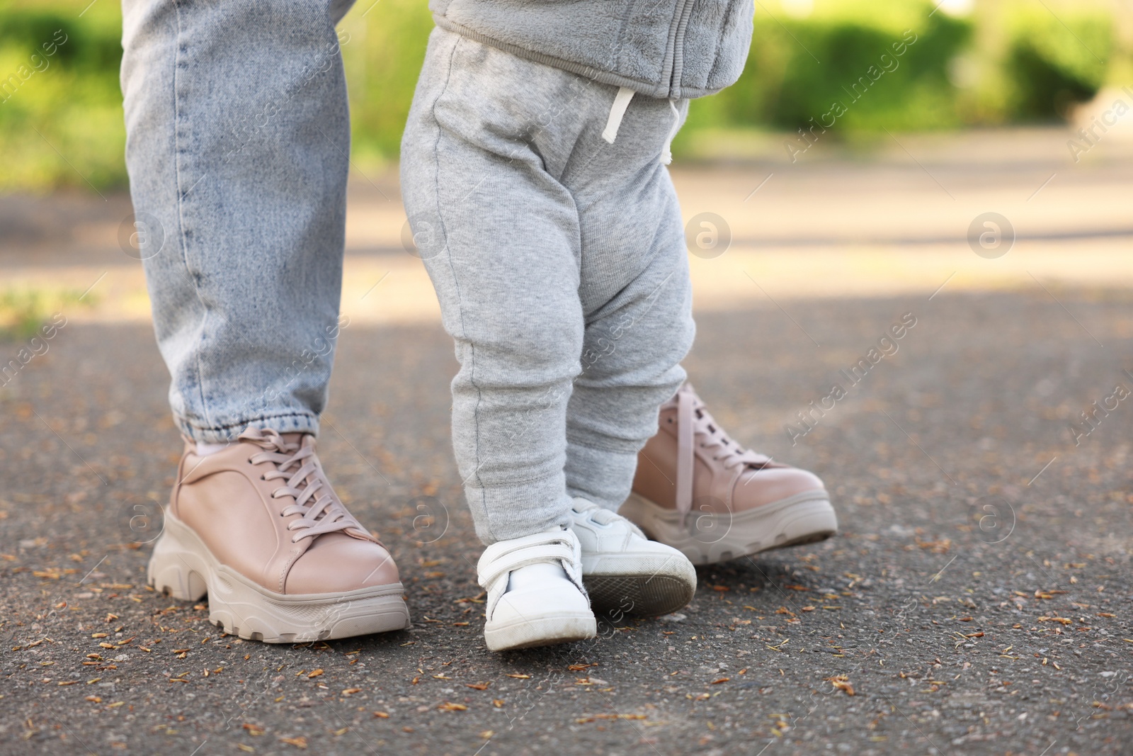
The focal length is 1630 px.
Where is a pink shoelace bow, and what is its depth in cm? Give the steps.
Position in the image: (708, 440)
Edge pixels: (685, 383), (691, 509)
Apparent span = √((691 − 685)² + (509 − 383)²) = 126 px
Physical span ≈ 12.1 cm
Distance = focal length × physical span ÷ apparent span = 1630 × 12.1 ÷ 126 = 156.5 cm
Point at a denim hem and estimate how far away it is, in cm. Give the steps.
Position in the image: (249, 423)
Edge pixels: (181, 433), (317, 421)
Apparent span = √((317 − 181)² + (433 − 421)²) = 137 px
Physical span ≈ 12.0 cm
Distance = focal length × physical span ÷ apparent span = 1630 × 12.0 ÷ 137 = 142.8 cm
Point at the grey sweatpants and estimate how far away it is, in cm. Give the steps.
Position in the image: (547, 278)
Edge pixels: (515, 56), (564, 523)
Apparent span = √((564 − 515)² + (523 − 56)²) = 470 px
Physical span ≈ 38.2 cm
Distance = focal length × physical span ÷ apparent span = 1630 × 38.2 ÷ 470 = 132.5 cm
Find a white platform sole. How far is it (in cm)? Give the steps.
Position in the image: (264, 604)
Edge pixels: (151, 566), (405, 627)
Apparent span = √((405 − 151)² + (627 − 566)²) = 261 px
Physical span ≈ 21.6 cm
Distance = focal length × physical span ÷ apparent span = 1630 × 21.6 ÷ 261 = 134.9 cm
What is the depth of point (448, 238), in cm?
131.6
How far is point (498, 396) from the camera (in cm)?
130.5
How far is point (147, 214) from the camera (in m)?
1.419
